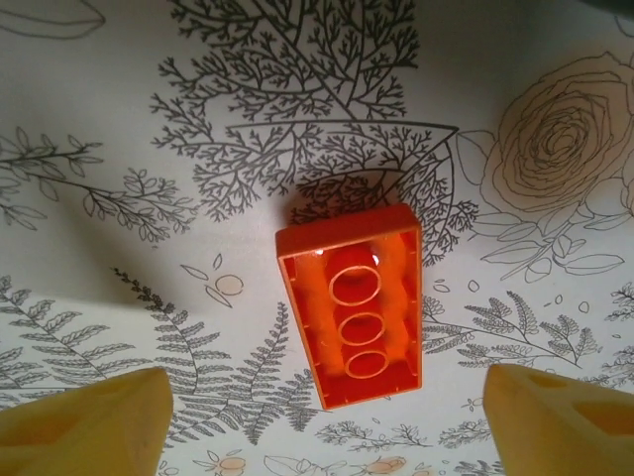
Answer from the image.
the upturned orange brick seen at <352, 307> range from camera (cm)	9.9
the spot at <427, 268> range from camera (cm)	11.0
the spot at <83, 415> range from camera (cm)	6.8
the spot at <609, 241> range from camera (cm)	11.4
